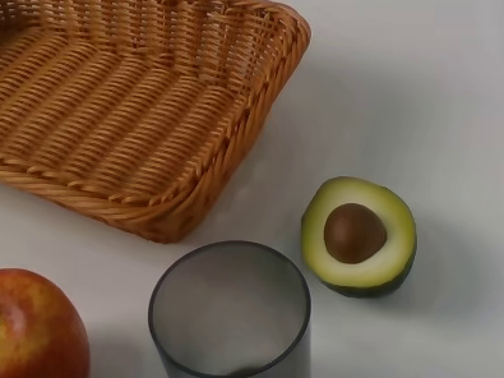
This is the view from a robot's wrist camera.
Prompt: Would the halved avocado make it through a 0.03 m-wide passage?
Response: no

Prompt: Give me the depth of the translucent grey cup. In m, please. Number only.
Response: 0.402

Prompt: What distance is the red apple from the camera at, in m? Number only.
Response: 0.356

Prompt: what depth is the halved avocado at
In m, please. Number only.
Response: 0.415

